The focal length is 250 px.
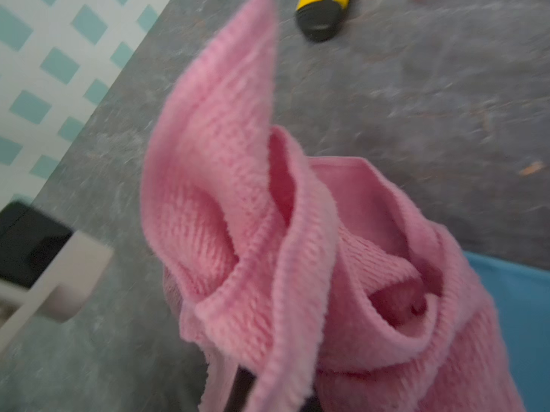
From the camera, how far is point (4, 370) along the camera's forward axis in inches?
9.00

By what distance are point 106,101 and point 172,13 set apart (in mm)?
136

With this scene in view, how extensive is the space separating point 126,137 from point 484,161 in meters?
0.31

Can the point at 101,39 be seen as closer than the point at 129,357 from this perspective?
No

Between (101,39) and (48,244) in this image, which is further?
(101,39)

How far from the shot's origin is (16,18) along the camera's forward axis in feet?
0.95

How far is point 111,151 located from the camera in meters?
0.28

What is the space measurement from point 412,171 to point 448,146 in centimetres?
2.1

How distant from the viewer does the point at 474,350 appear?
85 millimetres

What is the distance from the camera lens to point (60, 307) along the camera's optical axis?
10.3 cm

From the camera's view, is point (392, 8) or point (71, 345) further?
point (71, 345)

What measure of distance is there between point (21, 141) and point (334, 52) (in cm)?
40.7

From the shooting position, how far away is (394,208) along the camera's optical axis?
0.364 feet

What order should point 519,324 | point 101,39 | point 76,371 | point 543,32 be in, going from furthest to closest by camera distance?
point 101,39 → point 76,371 → point 543,32 → point 519,324

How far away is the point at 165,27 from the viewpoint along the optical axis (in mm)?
325

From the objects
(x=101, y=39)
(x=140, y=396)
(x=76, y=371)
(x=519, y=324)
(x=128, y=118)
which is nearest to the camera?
(x=519, y=324)

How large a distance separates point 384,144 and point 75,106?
409 millimetres

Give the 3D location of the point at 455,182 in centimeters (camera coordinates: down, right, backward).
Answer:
(-1.1, 9.1, -12.9)

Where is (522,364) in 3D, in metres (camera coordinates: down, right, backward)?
(0.058, 0.097, -0.099)

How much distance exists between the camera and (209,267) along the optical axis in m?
0.07

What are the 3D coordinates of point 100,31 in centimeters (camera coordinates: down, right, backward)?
(-21.9, -23.5, -34.0)

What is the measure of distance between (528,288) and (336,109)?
131mm

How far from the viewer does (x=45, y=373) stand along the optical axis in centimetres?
20.5
